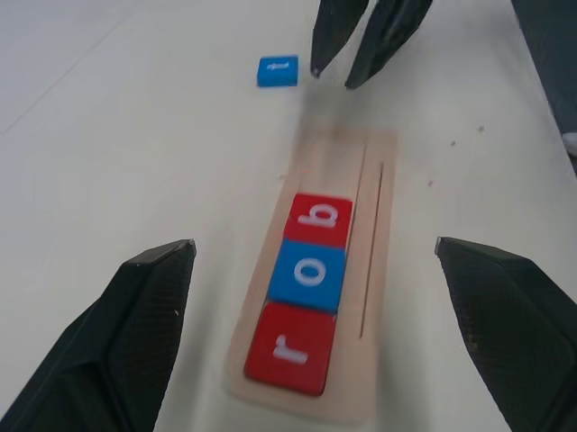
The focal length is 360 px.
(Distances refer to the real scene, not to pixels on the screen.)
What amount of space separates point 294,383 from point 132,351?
0.07 m

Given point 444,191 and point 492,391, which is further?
point 444,191

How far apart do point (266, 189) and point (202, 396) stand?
102mm

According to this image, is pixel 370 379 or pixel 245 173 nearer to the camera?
pixel 370 379

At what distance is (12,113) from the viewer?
10.12 inches

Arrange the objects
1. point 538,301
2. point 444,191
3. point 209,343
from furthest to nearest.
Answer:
point 444,191 > point 209,343 > point 538,301

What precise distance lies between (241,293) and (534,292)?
10.8cm

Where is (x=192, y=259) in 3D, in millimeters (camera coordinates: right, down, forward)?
(-28, 12, 104)

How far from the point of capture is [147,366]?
0.07 metres

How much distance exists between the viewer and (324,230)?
0.15 m

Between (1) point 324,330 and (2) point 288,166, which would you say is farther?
(2) point 288,166

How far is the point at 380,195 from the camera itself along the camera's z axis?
0.560 feet

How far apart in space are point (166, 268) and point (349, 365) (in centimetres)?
7.5

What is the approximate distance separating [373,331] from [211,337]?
0.06m

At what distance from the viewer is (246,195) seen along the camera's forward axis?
187 mm

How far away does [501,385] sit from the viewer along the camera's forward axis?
0.240 feet

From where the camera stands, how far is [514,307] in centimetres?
6.8

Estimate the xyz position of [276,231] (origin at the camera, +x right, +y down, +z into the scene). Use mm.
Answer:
(-6, 6, 161)

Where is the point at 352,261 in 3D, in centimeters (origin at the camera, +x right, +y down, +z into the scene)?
(2.7, 1.8, 14.7)

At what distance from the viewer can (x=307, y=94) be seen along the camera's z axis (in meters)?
0.24

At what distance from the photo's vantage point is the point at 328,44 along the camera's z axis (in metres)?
0.15

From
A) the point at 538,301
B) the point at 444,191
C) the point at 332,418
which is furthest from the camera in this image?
the point at 444,191

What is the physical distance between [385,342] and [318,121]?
137mm
